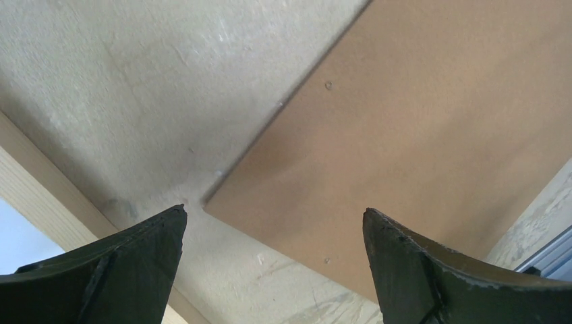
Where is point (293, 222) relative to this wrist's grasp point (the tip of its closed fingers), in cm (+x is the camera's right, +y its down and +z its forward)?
(1.0, 1.5, 5.2)

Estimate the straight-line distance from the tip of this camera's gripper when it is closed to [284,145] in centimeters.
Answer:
4.6

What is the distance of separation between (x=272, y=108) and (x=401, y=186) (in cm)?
12.7

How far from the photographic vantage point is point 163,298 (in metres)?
0.118

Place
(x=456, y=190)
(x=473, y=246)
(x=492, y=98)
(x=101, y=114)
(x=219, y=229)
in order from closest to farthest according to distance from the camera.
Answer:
1. (x=101, y=114)
2. (x=219, y=229)
3. (x=492, y=98)
4. (x=456, y=190)
5. (x=473, y=246)

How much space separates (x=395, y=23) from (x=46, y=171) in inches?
7.98

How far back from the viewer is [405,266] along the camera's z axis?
0.311 feet

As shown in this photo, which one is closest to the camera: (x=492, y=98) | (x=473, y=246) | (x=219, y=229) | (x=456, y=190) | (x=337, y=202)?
(x=219, y=229)

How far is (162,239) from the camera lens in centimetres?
11.7

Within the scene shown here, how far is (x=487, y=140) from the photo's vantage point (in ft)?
0.830

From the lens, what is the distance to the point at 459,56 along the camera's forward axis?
20.6 centimetres

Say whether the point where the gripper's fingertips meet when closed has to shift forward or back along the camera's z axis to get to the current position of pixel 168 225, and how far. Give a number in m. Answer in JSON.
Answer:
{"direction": "back", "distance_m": 0.026}

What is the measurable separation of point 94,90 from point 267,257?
146 millimetres

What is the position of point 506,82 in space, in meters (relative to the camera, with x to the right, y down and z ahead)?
(0.178, -0.068, 0.236)

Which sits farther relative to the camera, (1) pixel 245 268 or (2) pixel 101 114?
(1) pixel 245 268

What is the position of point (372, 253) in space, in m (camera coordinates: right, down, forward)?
(0.037, 0.040, 0.130)

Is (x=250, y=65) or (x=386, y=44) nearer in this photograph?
(x=250, y=65)

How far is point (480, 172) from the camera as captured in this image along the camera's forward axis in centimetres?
26.6

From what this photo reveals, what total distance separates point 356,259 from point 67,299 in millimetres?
210

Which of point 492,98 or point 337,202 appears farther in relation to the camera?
point 492,98

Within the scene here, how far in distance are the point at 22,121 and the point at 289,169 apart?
132 millimetres

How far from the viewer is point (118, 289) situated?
86 mm

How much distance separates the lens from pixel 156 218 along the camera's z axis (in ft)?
0.390

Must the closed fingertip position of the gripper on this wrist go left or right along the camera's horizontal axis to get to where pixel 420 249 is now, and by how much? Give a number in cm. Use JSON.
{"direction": "right", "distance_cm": 4.8}

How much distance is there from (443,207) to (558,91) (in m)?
0.154

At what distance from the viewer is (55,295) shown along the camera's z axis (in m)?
0.063

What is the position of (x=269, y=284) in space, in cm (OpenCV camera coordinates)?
(-1.6, 9.0, 21.8)
